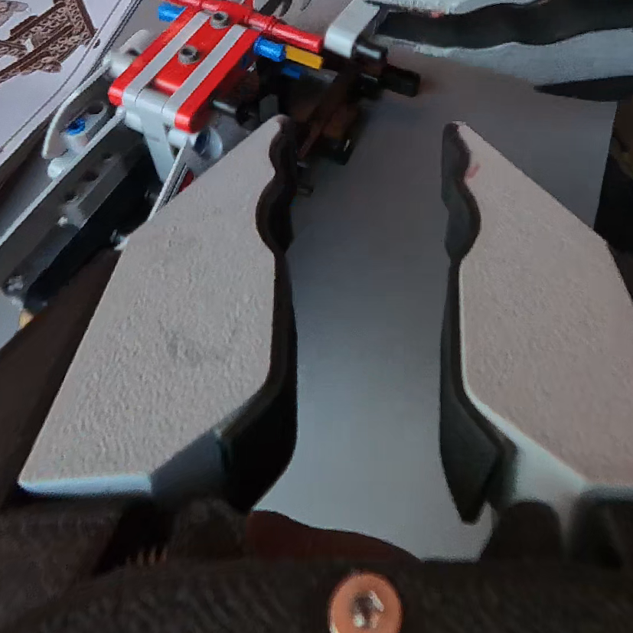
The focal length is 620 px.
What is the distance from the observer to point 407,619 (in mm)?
56

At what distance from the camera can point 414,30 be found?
0.524 ft

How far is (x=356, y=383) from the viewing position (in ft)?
0.731

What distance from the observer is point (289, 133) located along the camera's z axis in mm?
121

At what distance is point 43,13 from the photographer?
286mm

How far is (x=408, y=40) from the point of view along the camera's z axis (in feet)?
0.523

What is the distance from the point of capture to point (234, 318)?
8.6 cm
